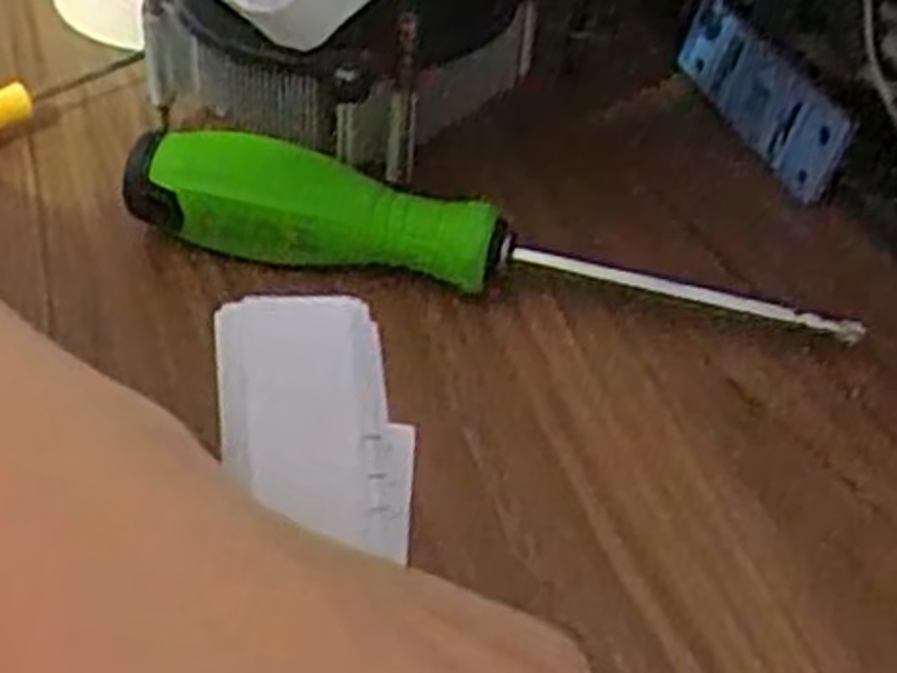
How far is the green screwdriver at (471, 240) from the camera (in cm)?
30.2
